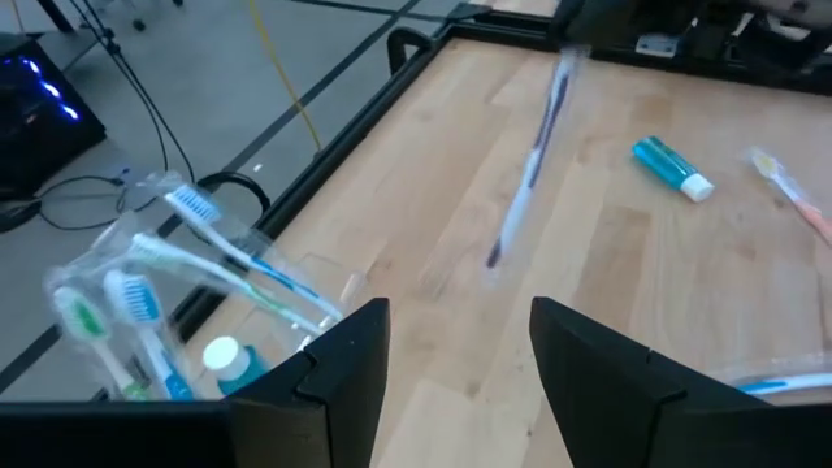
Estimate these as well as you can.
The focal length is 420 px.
Sweeping across the picture rightward, which of the brush seen at column 532, row 164 or the cup seen at column 195, row 330 gets touched last?
the brush

A guess about which side of the cup seen at column 195, row 330 the brush seen at column 532, row 164 is on turned out incorrect. Which side was guessed, right or left?
left

